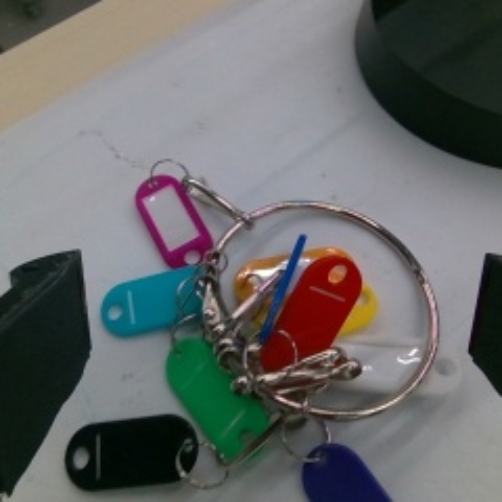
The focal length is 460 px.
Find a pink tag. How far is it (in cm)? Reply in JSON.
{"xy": [180, 235], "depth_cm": 19.4}
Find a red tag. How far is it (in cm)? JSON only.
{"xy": [325, 295], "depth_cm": 14.7}
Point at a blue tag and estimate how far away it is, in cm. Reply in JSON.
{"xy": [337, 475], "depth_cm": 14.8}
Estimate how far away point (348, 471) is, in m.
0.147
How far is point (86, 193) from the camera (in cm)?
21.1
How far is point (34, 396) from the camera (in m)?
0.074
